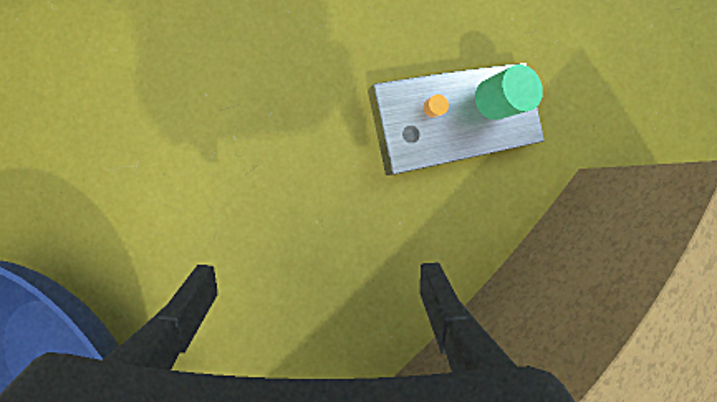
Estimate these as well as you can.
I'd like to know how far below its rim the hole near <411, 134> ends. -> 0.9 cm
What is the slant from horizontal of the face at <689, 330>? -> 0°
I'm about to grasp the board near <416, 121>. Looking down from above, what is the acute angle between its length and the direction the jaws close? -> 11°
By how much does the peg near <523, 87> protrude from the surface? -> 3.0 cm
